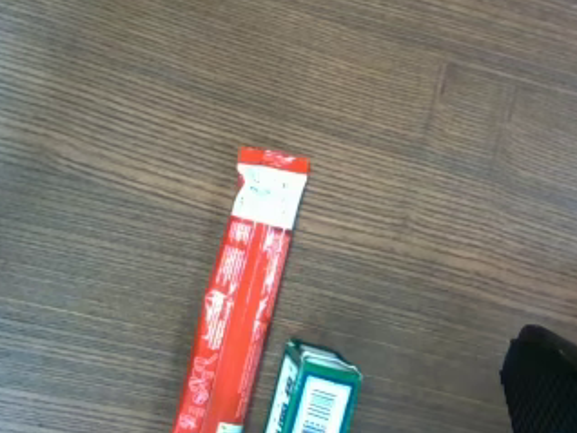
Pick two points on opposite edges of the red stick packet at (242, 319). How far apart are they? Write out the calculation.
Real span ≈ 2.8 cm
Edge pixels: (203, 309), (268, 326)
Span in the image = √((268 - 203)² + (326 - 309)²) = 67 px
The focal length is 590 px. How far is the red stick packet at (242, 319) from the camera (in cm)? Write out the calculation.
Distance = focal length × real span / span in the image = 590 × 2.8 / 67 = 24.7 cm
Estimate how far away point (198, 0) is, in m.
0.27
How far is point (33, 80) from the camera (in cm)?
25.2
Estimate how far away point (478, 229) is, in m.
0.27
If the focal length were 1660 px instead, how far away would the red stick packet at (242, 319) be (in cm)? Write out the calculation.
Distance = focal length × real span / span in the image = 1660 × 2.8 / 67 = 69.4 cm
